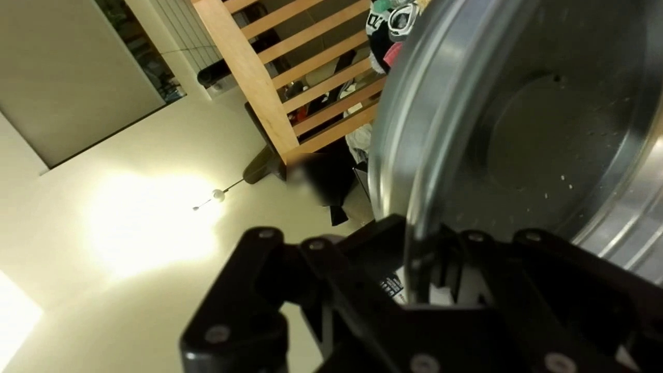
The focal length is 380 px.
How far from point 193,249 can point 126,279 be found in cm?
61.3

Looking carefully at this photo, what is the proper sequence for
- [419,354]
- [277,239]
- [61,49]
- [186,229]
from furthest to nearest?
[186,229] > [61,49] > [277,239] > [419,354]

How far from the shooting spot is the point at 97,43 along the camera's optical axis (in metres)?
2.91

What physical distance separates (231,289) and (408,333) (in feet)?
0.16

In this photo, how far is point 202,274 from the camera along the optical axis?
3211 millimetres

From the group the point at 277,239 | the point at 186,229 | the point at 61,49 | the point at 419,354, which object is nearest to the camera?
the point at 419,354

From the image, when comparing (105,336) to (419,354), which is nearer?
(419,354)

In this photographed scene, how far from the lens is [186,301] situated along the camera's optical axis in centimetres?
306.3

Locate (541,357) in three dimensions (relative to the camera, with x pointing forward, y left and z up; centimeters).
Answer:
(7.1, -3.9, -3.2)

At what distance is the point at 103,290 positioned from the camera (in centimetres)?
330.4

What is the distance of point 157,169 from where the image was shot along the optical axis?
3.57 meters

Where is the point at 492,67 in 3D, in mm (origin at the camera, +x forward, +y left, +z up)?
(118, -49, 37)

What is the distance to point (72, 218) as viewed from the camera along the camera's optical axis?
336.9 cm

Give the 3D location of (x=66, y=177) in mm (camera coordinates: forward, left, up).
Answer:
(3242, 2279, 83)

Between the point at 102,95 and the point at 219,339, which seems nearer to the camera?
the point at 219,339

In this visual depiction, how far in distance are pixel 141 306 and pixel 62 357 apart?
0.63 m

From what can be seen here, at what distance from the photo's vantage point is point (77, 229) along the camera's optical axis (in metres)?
3.41

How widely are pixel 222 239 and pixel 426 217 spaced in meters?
3.49

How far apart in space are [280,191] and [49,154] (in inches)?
74.24

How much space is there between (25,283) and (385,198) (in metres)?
4.28

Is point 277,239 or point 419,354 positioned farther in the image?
point 277,239

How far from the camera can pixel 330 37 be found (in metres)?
0.94

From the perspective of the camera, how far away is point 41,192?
3194 mm
